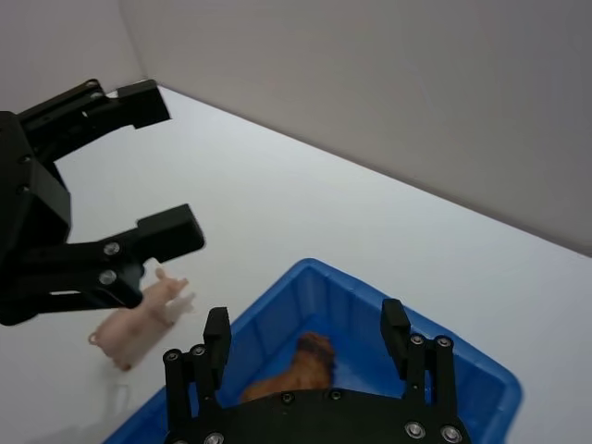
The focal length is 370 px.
Straight-line distance, the brown doll @ (296, 371) to the spot at pixel (315, 198): 10.0 inches.
Between the spot at pixel (68, 43) and the pink doll @ (140, 319), the distance is 26.9 inches.
Seen from the camera, the spot at pixel (85, 14) lies at a depth of 28.4 inches.
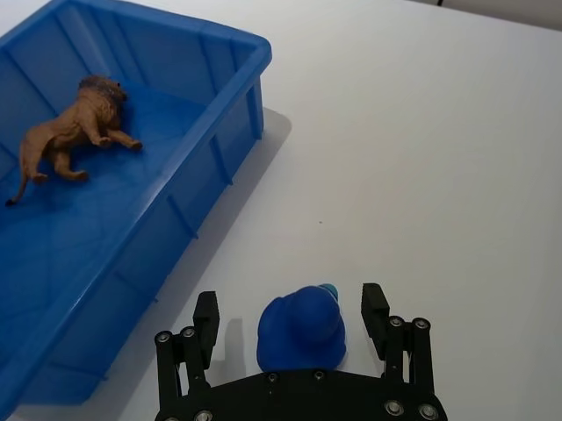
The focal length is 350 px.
Straight-line distance, the spot at pixel (202, 31) to the small blue toy @ (301, 331): 7.9 inches.
Between the spot at pixel (109, 107) and the spot at pixel (234, 231), the distance is 5.2 inches.
Seen from the camera, the spot at pixel (446, 296) lies at a depth of 8.2 inches.
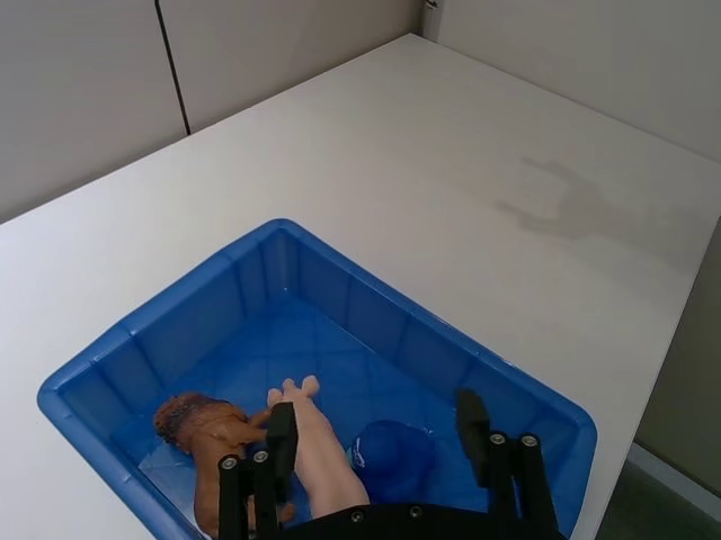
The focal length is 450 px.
Straight-line distance, the pink doll @ (321, 444) to the spot at pixel (15, 109): 14.2 inches.
Between the brown doll @ (204, 432) and the spot at pixel (670, 233), the distance is 18.6 inches.
Seen from the camera, the brown doll @ (204, 432) lies at a depth of 9.7 inches.
